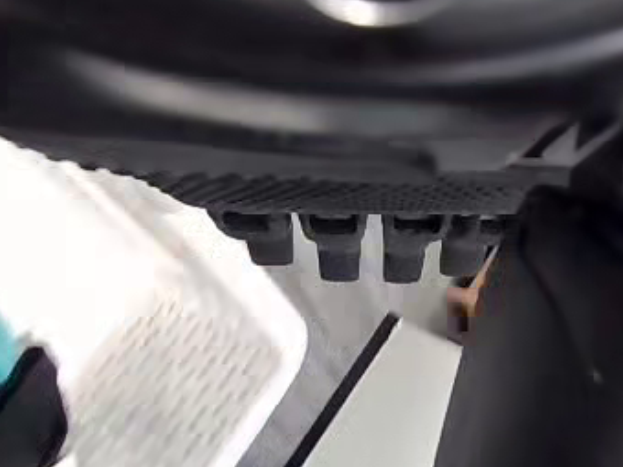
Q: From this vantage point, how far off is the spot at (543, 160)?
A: Approximately 0.061 metres
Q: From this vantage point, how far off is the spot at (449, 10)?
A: Approximately 0.050 metres
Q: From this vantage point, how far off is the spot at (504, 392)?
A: Approximately 0.057 metres
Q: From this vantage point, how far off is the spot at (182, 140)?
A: Approximately 0.065 metres
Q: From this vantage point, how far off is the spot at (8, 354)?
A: Approximately 0.279 metres
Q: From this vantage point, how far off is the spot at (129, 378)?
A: Approximately 0.346 metres
